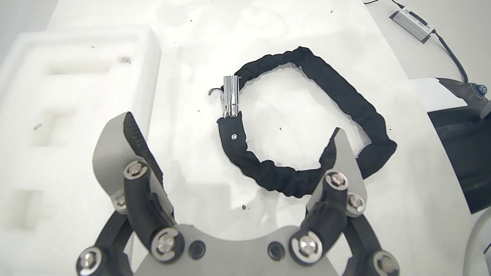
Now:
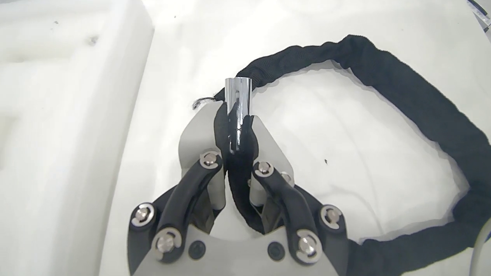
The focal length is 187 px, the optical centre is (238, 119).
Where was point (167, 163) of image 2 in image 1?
[181, 136]
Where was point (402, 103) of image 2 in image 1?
[327, 90]
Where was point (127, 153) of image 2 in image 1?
[152, 133]
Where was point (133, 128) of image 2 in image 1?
[155, 117]
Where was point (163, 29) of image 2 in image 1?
[168, 51]
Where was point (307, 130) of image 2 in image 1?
[270, 110]
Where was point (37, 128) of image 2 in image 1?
[91, 116]
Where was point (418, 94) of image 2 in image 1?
[334, 83]
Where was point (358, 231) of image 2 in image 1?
[304, 165]
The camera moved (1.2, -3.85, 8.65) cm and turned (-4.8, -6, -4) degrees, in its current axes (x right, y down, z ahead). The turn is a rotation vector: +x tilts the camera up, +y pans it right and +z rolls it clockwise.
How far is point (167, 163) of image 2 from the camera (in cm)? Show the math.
In image 1: (181, 136)
Lens distortion: small
With the camera's turn undone = (181, 136) rotated by (4.8, 6, 4) degrees = (201, 117)
Parallax in y = 117 - 163 = -46 px
Pixels from centre = 117 - 119 = -2 px
Depth = (focal length * move down - pixels from centre * move ahead) / parallax = (187 * (-3.85) - (-2) * 8.65) / (-46) = (-719.95 - (-17.3)) / (-46) = -702.65 / (-46) = 15.3 cm
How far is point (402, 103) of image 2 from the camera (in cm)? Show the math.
In image 1: (327, 90)
Lens distortion: too large to triangulate
Estimated depth ~ 15.8 cm
